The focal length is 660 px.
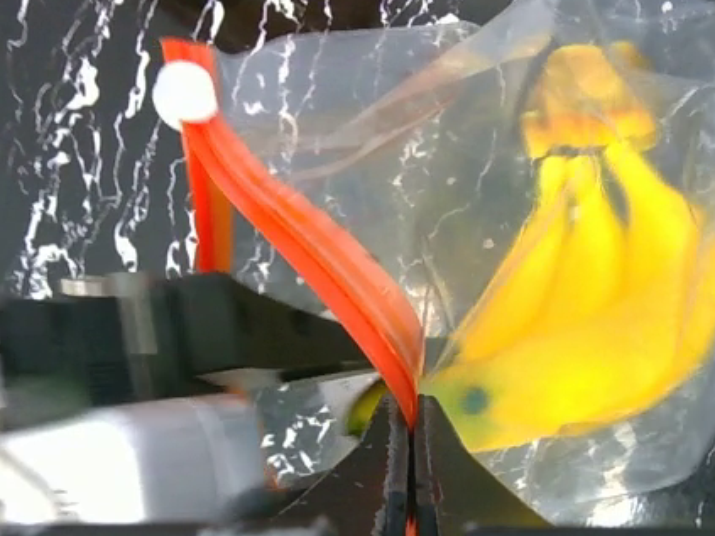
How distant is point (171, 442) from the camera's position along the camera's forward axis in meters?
0.087

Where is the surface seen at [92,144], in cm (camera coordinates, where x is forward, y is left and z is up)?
(56.1, 21.2, 9.8)

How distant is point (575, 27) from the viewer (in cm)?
40.4

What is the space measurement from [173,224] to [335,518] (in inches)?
18.41

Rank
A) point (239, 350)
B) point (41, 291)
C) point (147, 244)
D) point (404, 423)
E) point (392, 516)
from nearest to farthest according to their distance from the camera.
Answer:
point (392, 516) < point (404, 423) < point (239, 350) < point (147, 244) < point (41, 291)

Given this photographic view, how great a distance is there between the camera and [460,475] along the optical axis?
0.305 ft

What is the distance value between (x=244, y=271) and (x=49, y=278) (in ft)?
0.617

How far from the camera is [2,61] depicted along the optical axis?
0.610 meters

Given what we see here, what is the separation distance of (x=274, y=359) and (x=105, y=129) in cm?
44.9

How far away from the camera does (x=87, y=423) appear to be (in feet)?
0.274

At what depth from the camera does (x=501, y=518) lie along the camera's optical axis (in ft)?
0.252

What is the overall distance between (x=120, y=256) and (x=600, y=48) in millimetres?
382

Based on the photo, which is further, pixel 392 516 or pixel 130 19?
pixel 130 19

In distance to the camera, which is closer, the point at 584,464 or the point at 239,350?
the point at 239,350

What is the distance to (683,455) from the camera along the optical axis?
0.359 meters

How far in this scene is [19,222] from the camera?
0.590 m

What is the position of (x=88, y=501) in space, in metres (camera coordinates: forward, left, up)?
(0.080, 0.032, -0.028)

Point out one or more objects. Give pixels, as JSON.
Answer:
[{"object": "small white slider", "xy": [185, 95]}, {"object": "zip-top bag", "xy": [430, 161]}, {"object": "zipper", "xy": [296, 230]}]
